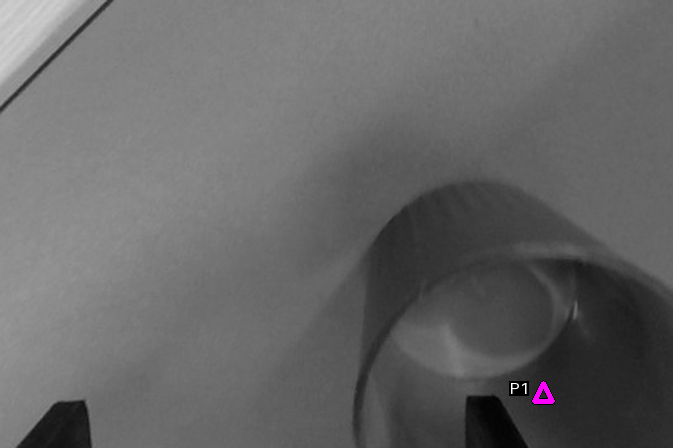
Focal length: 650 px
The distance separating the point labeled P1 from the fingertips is ten centimetres.
